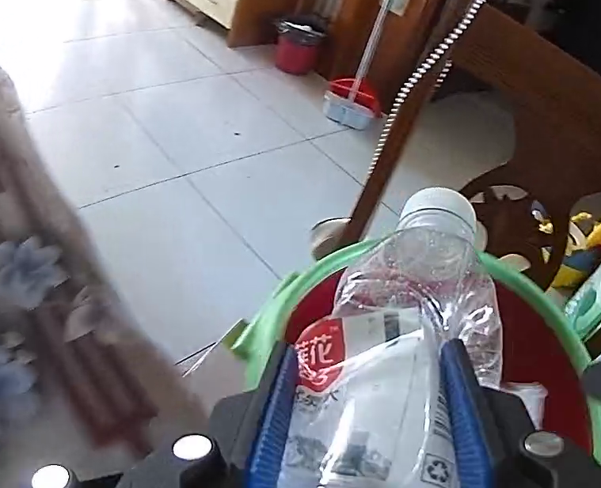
Operator: The spot at 96,57 and the spot at 212,225: which one is nearer to the camera?
Robot: The spot at 212,225
Operator: I'd like the distance from the camera to the spot at 470,23. Give it in meters.
Robot: Around 0.49 m
Operator: For the log: distance between the spot at 442,134 and the spot at 576,46, in meters?
Robot: Around 1.88 m
Operator: I want to know how far the spot at 145,421 is from the camera. Give it in meters.
Robot: Around 0.26 m
Operator: Which has the larger depth value, the spot at 156,364 or the spot at 576,46?
Robot: The spot at 576,46
Operator: does the spot at 442,134 exceed 5 m in distance from the camera
Robot: No
